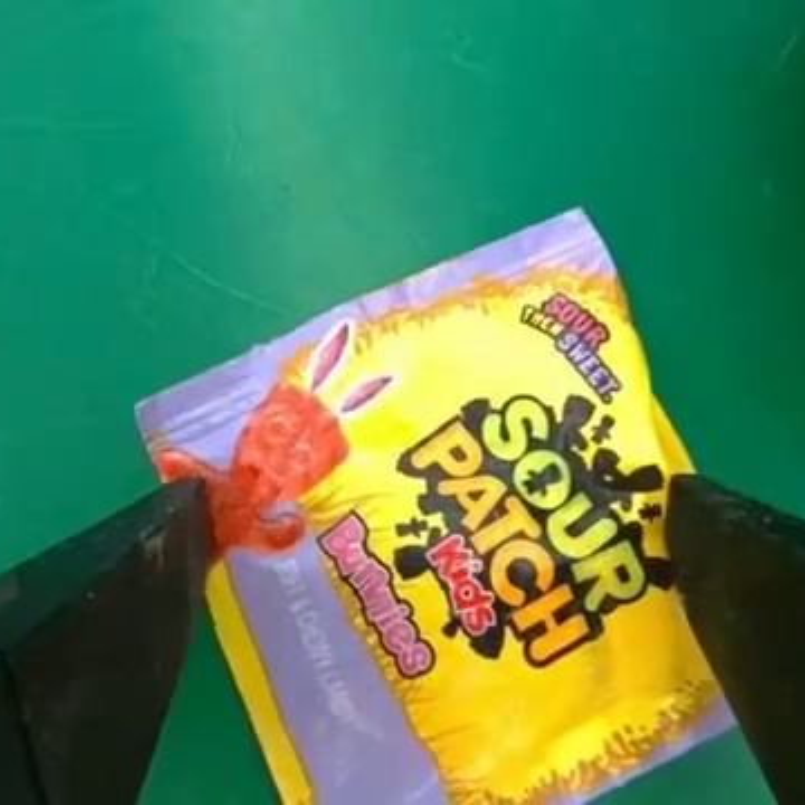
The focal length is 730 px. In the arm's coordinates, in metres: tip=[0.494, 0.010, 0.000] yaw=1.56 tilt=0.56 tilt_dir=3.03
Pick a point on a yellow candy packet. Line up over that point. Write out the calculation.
Yellow candy packet: pixel (434, 448)
Where the gripper would land: (433, 521)
Gap right in the picture ≈ -0.001 m
Gap up in the picture ≈ 0.010 m
Picture right, in the arm's axes = (cos(yaw), sin(yaw)) = (cos(1.56), sin(1.56)) = (0.011, 1.000)
Picture up, in the arm's axes = (-sin(yaw), cos(yaw)) = (-1.000, 0.011)
Move = gap right * picture right + gap up * picture up = -0.001 * (0.011, 1.000) + 0.010 * (-1.000, 0.011) = (-0.010, -0.001) m
New position = tip + move = (0.494, 0.010) + (-0.010, -0.001) = (0.484, 0.009) m
Length of the move = sqrt((-0.010)^2 + (-0.001)^2) = 0.010 m
Lined up before the move (within 0.02 m)? 0.010 < 0.02, so yes
